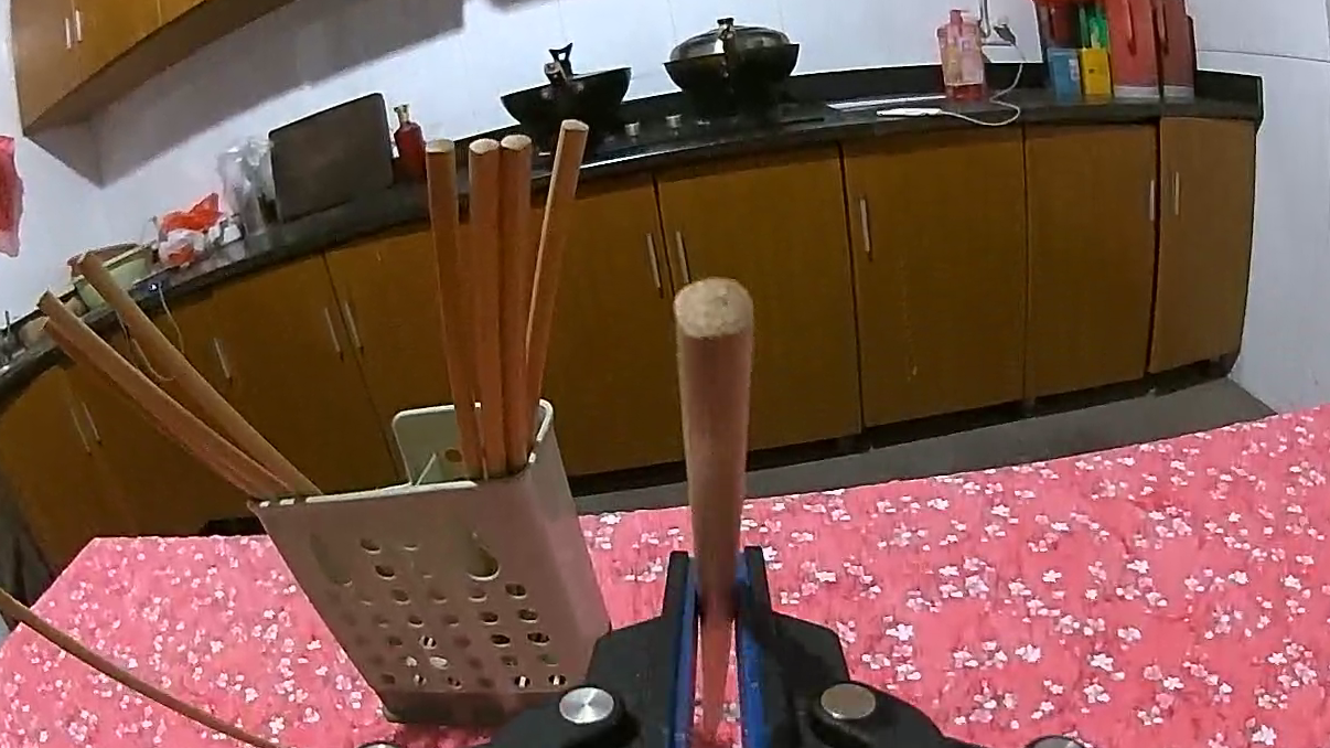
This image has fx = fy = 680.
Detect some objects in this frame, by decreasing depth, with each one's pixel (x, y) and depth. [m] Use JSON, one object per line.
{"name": "wooden cabinet", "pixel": [610, 382], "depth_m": 1.462}
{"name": "wooden cabinet", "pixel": [939, 244], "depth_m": 1.355}
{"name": "wooden cabinet", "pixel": [775, 226], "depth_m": 1.328}
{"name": "wooden cabinet", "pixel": [1092, 192], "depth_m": 1.303}
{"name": "wooden cabinet", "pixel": [1208, 168], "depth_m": 1.271}
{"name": "beige plastic utensil holder", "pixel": [457, 598], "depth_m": 0.249}

